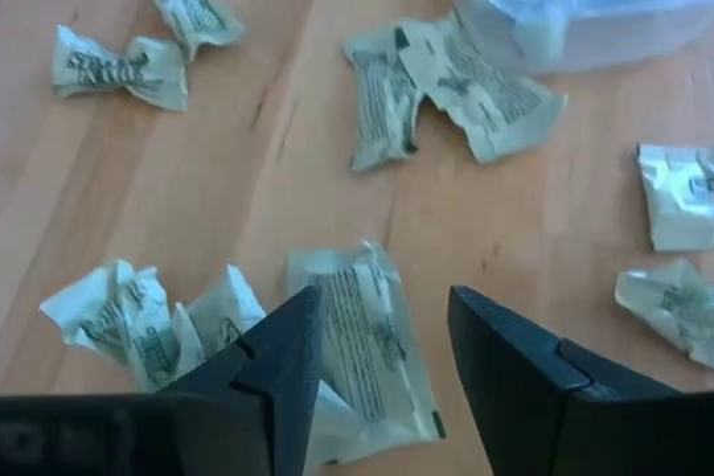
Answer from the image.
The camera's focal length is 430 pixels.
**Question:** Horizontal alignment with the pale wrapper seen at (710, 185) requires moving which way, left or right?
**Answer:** right

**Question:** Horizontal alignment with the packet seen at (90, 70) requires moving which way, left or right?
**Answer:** left

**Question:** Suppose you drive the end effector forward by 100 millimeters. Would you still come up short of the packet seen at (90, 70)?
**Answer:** no

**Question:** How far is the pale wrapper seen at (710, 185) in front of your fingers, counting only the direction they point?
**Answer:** 0.025 meters

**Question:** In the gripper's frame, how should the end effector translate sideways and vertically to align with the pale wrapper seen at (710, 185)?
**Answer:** 0.093 meters right / 0.026 meters up

